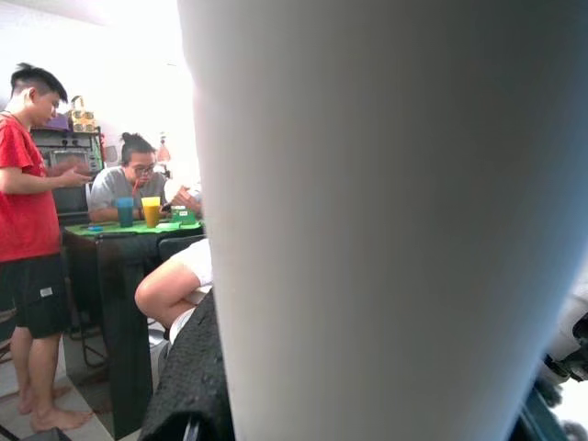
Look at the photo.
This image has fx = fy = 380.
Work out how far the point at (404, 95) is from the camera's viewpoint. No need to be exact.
5 centimeters.
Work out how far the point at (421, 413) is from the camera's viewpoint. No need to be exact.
6 centimeters.
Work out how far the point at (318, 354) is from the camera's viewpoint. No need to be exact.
6 centimeters.
